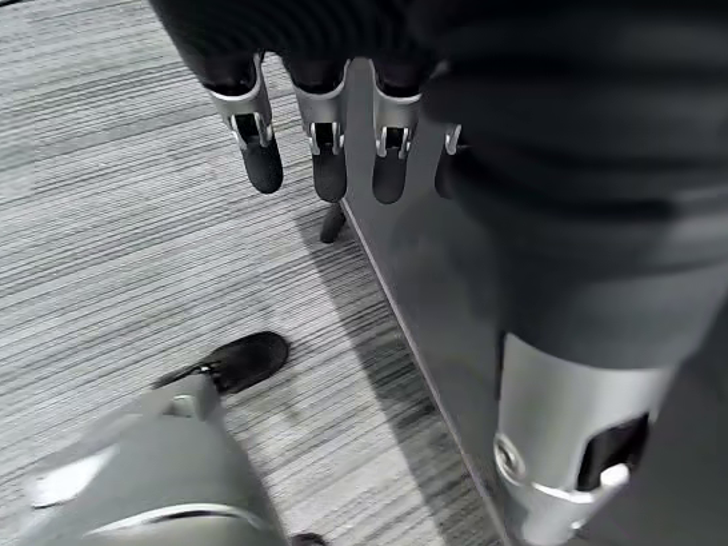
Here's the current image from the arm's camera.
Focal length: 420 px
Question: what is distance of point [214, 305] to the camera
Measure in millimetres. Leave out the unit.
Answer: 623

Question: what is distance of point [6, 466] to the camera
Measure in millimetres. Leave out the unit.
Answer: 529

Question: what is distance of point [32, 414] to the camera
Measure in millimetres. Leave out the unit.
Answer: 547

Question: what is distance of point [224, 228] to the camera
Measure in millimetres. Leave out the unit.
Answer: 654

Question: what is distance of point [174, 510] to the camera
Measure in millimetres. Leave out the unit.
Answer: 175

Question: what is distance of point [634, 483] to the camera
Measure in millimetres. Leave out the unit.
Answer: 221

